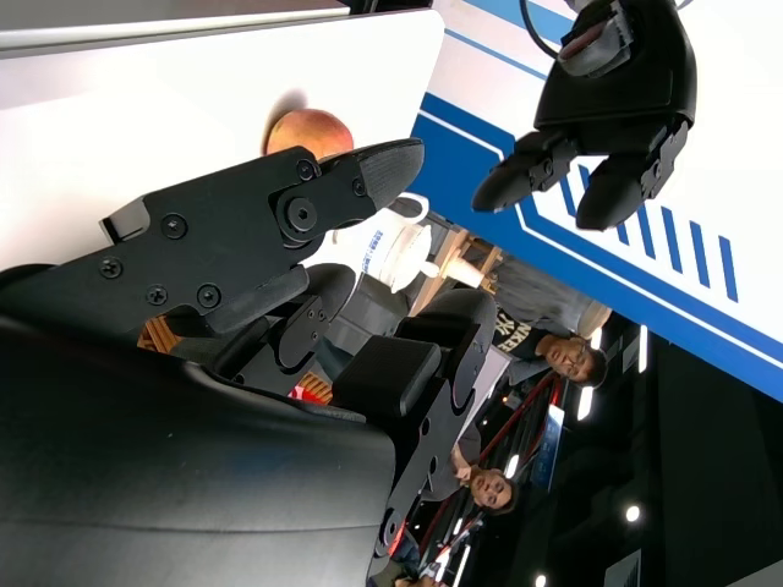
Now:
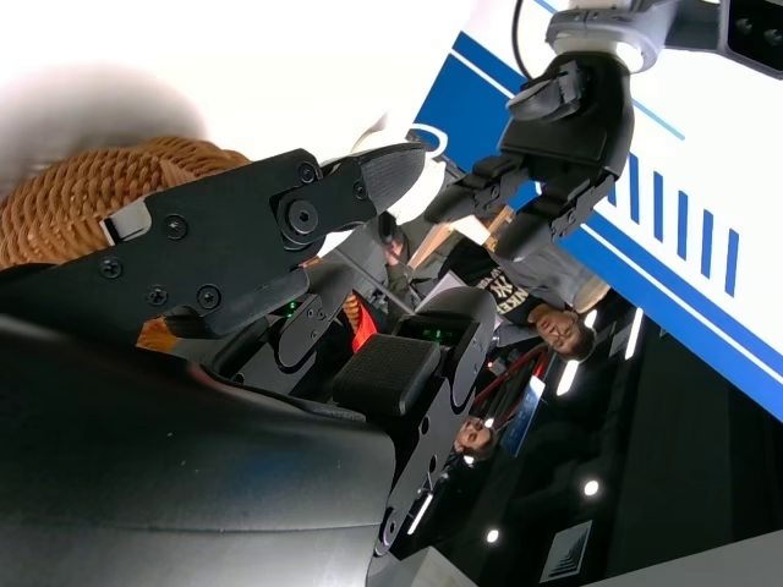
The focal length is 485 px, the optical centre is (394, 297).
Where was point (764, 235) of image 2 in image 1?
[754, 237]
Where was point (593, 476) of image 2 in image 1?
[632, 500]
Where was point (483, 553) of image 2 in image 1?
out of view
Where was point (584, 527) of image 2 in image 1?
[634, 558]
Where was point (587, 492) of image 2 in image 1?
[630, 518]
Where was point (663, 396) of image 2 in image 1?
[686, 405]
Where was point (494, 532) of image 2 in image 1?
[541, 578]
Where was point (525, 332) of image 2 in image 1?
[535, 365]
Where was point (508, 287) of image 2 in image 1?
[510, 324]
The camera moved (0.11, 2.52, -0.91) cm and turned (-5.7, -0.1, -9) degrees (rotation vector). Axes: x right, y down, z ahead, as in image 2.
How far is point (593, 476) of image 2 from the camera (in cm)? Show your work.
In image 1: (632, 500)
Lens distortion: small
Corrected for the turn = (632, 500) rotated by (5.7, 0.1, 9) degrees = (594, 479)
Shift in y = 479 - 476 = 3 px, too small to triangulate
Depth by eye: about 366.3 cm
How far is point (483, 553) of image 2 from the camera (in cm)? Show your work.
In image 1: out of view, so can't triangulate
Depth by eye: about 392.4 cm
